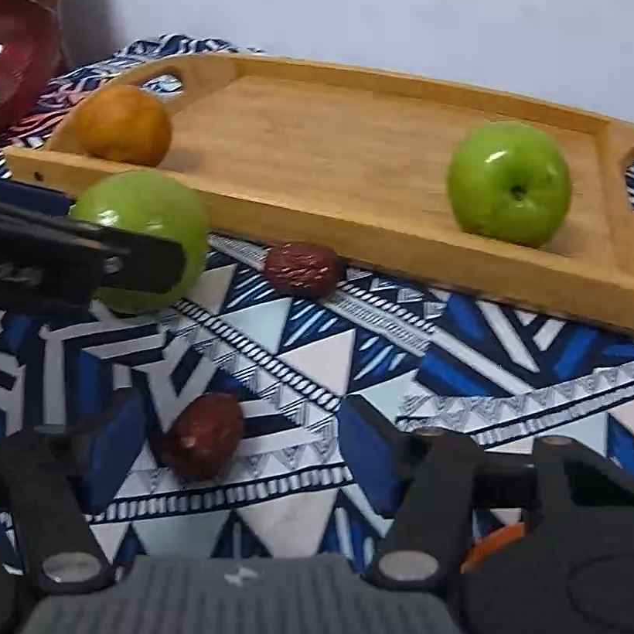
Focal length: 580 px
<question>A caption banner slides in from one edge of the photo. From which edge, bottom or top, must it come to cover the loose apple at (156,202) before the red date at (205,436)?</question>
<answer>Top</answer>
<question>Is the loose apple at (156,202) neither left of the centre nor in the exact middle of the photo?</question>
<answer>No</answer>
<question>Could the gripper sweep through the whole right half of the photo and hit the loose apple at (156,202)?</question>
<answer>No</answer>
<question>In image coordinates where y increases downward, which object has the bigger y value: the loose apple at (156,202) or the red date at (205,436)?</question>
<answer>The red date</answer>
<question>Where would you grab the tray at (481,279), its left or right side, to pull it out toward the nearest side edge of the image?</question>
<answer>Right</answer>
